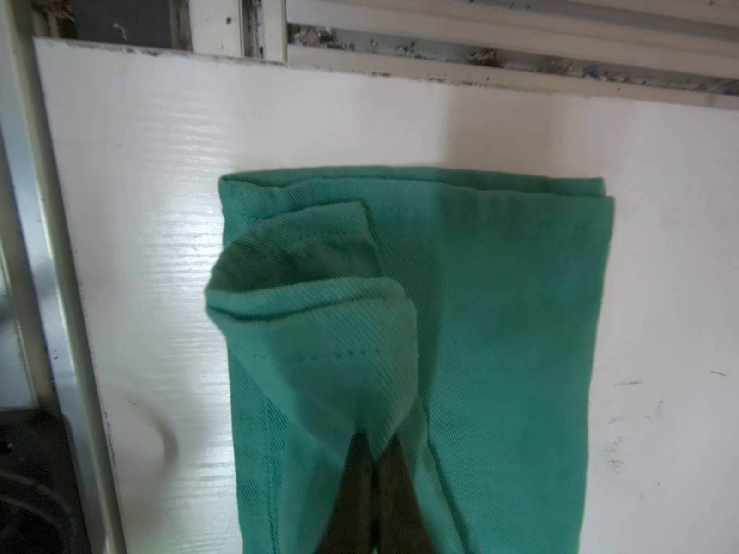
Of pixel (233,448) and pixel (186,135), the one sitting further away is pixel (233,448).
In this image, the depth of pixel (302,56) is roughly 143mm.
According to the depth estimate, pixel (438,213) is 143mm from the camera.
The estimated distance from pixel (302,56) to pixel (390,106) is 48mm.
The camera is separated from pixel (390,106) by 135mm.
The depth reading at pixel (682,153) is 159mm.
